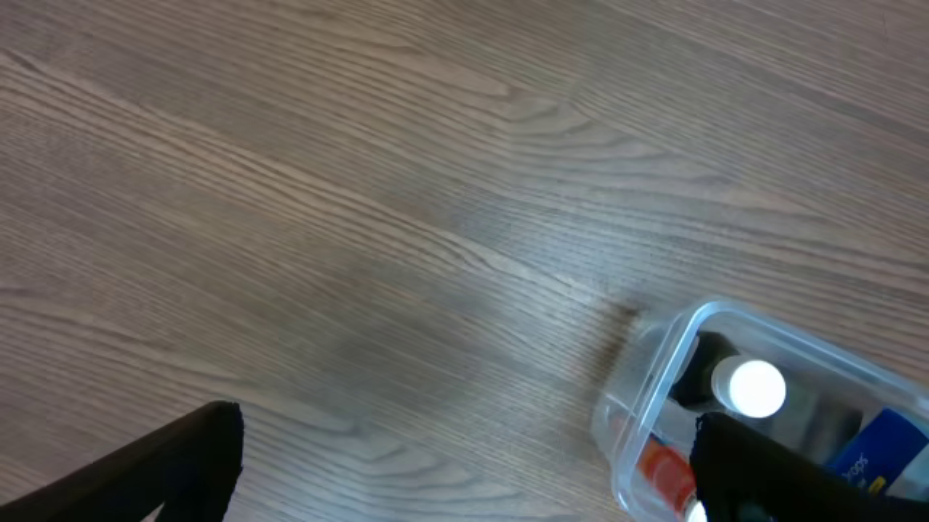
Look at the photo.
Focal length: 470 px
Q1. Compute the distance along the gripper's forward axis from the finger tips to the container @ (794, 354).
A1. Estimated 0.221 metres.

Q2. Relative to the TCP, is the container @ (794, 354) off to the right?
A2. yep

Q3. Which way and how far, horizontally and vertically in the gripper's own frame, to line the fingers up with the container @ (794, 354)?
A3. It's 0.253 metres right and 0.150 metres down in the gripper's frame.

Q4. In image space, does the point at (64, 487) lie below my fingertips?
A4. Yep.

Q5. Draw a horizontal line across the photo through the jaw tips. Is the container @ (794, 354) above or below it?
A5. The container @ (794, 354) appears above the jaw tips in the photo.

